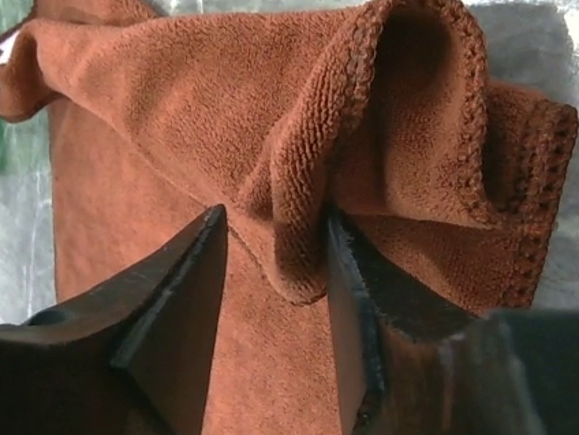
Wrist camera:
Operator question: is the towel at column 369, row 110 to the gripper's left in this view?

No.

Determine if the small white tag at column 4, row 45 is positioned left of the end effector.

Yes.

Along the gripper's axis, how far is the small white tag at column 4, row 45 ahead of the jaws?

~14.3 cm.

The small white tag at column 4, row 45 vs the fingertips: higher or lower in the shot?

Higher.

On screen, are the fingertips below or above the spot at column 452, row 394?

Above.

